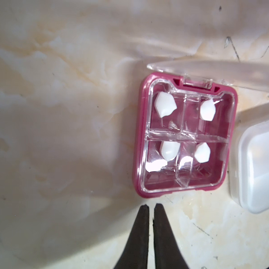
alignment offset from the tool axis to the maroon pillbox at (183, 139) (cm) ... right 2.2, then up 4.0
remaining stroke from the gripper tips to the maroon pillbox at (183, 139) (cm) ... 2.1
